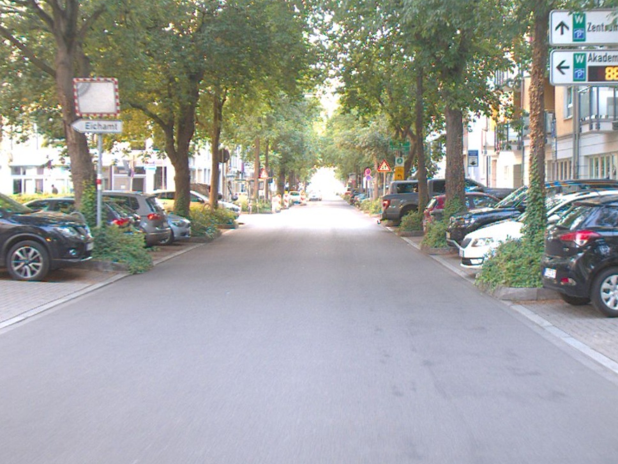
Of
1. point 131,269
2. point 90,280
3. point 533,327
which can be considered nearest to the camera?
point 533,327

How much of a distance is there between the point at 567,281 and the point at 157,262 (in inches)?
498

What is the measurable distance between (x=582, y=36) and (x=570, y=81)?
2.12 feet

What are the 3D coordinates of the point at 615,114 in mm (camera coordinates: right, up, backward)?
(9712, 3544, -32365)

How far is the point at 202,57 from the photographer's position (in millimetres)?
29492

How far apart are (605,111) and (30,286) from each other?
20753 millimetres

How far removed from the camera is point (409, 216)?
124 ft

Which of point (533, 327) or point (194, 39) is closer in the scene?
point (533, 327)

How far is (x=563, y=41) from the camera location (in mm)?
15135

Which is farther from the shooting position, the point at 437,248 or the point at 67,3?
the point at 437,248

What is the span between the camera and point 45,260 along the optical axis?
730 inches

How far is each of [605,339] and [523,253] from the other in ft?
18.4

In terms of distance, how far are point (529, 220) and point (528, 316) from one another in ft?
11.9

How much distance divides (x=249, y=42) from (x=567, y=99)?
54.1ft

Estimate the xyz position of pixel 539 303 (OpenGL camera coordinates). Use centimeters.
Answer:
(335, -100, -1495)

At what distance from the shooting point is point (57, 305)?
15.1m

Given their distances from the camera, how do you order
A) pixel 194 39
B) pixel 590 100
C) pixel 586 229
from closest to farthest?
pixel 586 229 < pixel 194 39 < pixel 590 100

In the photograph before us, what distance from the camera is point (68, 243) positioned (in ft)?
60.9

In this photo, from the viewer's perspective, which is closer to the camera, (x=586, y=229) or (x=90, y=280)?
(x=586, y=229)

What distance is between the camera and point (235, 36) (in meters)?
29.5

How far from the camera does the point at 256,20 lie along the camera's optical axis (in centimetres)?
2967

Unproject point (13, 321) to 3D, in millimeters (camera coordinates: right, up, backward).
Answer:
(-3783, -1089, -13364)

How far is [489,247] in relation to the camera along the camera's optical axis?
19055mm
